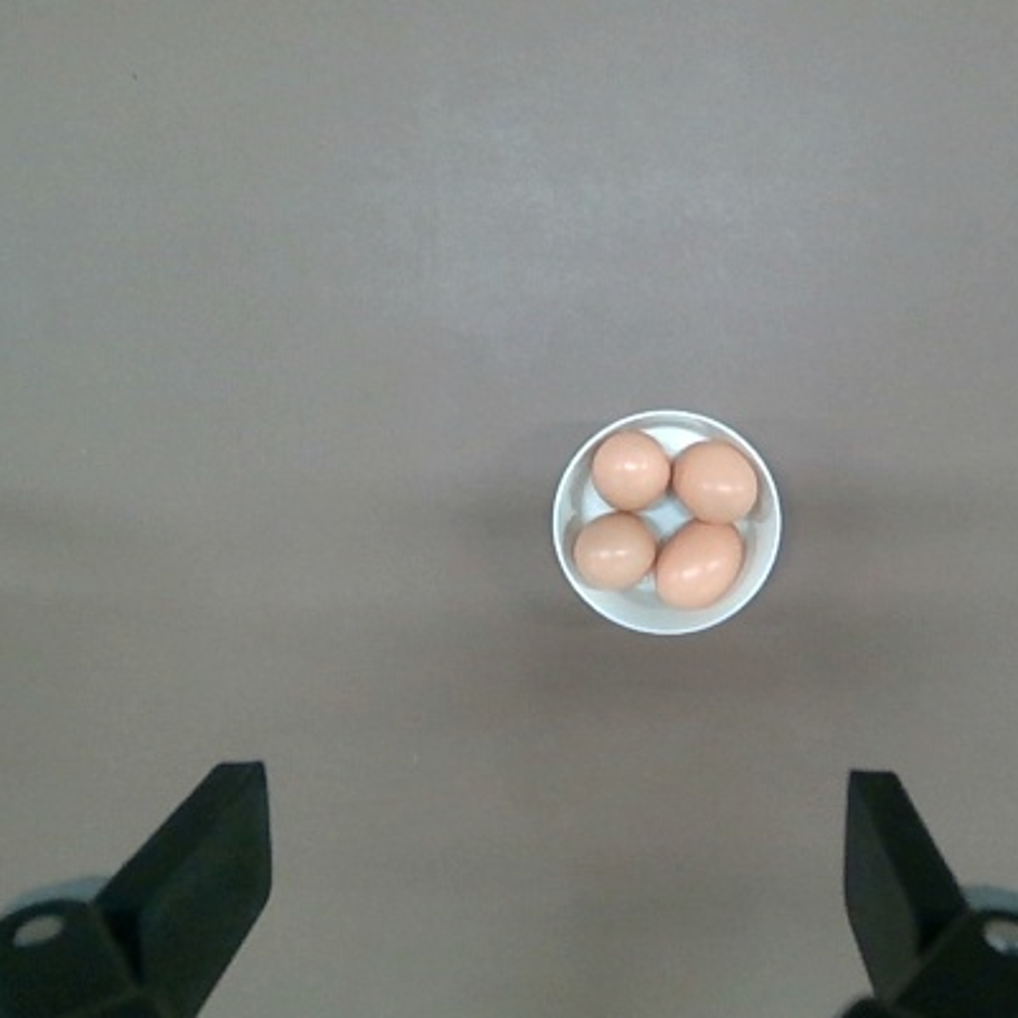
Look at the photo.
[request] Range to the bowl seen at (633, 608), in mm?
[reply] 534mm
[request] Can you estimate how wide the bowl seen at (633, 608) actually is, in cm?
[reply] 12.1cm
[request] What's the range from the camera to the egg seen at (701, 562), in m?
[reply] 0.521m
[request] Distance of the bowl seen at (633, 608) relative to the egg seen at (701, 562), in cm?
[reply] 4.7cm
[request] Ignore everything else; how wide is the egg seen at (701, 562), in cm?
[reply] 4.3cm
